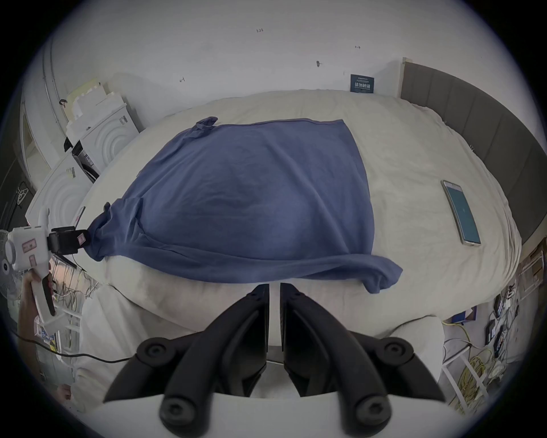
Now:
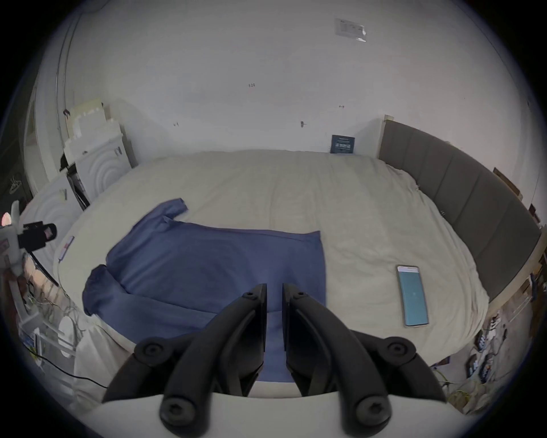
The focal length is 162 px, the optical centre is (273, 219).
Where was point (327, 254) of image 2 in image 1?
[372, 160]
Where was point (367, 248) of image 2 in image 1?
[409, 160]
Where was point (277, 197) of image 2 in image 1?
[306, 117]
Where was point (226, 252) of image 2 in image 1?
[259, 161]
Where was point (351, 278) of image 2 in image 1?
[402, 183]
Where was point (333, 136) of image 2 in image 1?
[352, 75]
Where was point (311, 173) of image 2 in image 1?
[336, 102]
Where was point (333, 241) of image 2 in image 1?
[375, 150]
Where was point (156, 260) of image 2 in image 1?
[175, 186]
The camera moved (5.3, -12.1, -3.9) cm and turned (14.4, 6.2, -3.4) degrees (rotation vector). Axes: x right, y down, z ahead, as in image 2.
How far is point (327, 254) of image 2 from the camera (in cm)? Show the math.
Same point in image 1: (372, 160)
Lens distortion: too large to triangulate
Depth ≈ 37.2 cm
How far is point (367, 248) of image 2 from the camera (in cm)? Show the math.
Same point in image 1: (409, 160)
Lens distortion: too large to triangulate
Depth ≈ 37.7 cm
